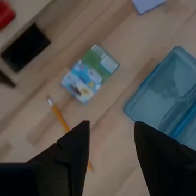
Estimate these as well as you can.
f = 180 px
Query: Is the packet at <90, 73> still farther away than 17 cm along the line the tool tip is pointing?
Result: yes
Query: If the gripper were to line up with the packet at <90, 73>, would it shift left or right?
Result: My answer: left.
